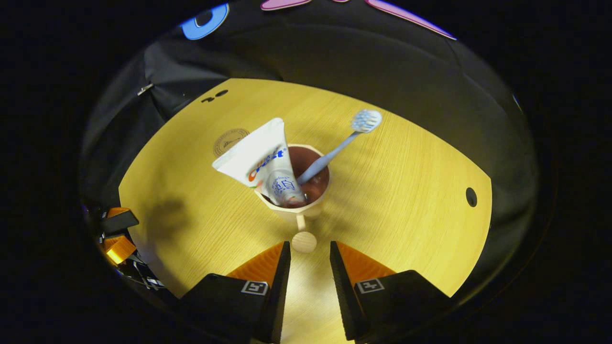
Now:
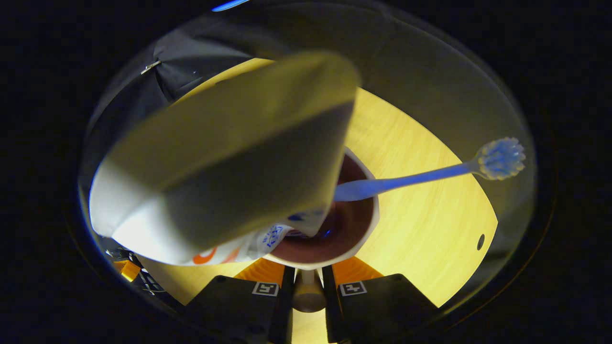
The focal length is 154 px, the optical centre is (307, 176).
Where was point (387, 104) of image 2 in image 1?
[323, 91]
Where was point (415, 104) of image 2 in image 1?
[341, 83]
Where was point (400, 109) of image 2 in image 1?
[335, 91]
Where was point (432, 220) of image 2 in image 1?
[375, 164]
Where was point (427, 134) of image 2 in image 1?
[362, 103]
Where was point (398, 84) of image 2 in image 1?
[322, 72]
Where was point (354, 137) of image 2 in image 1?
[290, 115]
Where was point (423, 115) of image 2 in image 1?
[352, 89]
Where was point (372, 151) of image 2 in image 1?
[304, 121]
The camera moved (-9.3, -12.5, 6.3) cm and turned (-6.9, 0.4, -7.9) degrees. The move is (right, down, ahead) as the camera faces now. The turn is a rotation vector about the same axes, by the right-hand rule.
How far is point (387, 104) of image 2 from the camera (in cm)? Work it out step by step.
Same point in image 1: (323, 91)
Lens distortion: too large to triangulate
Estimated depth ≈ 27.1 cm
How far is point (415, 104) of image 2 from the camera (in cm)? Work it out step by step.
Same point in image 1: (341, 83)
Lens distortion: too large to triangulate
Estimated depth ≈ 21.7 cm
